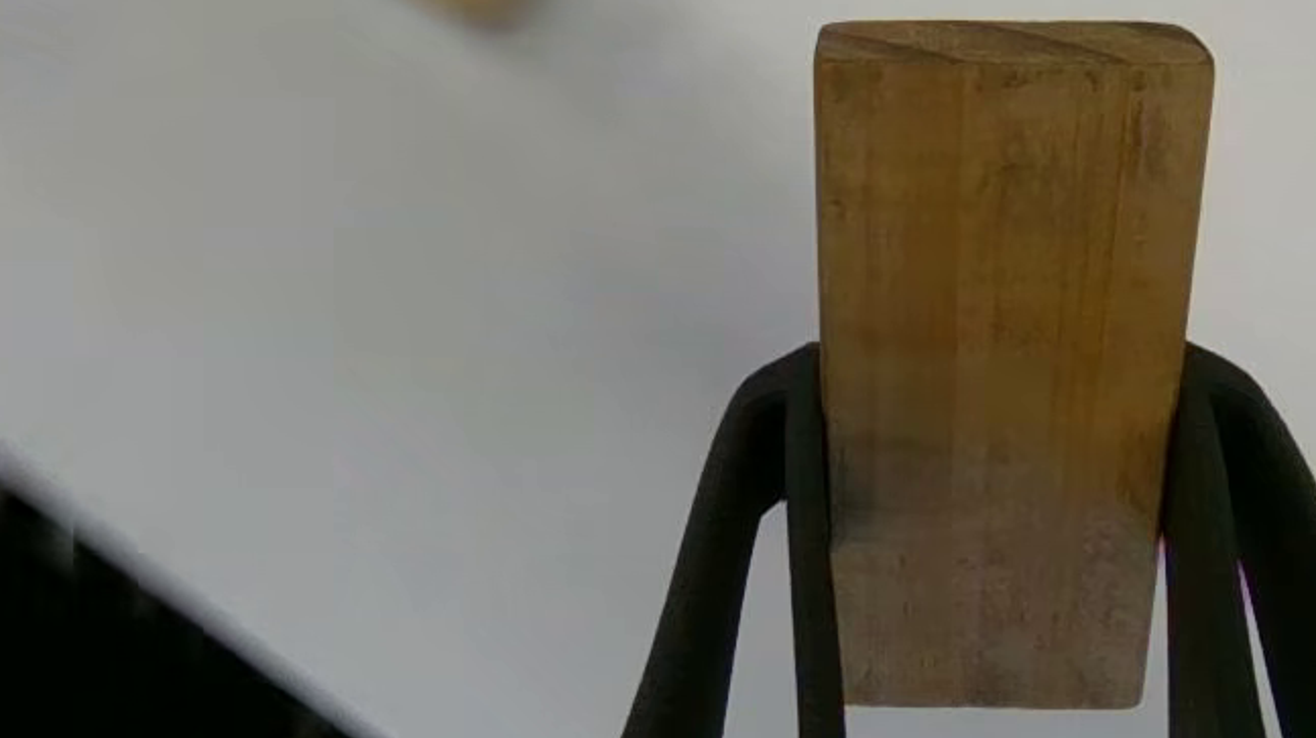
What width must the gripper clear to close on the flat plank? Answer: That'd be about 3.2 centimetres.
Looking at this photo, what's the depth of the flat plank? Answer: About 11.8 centimetres.
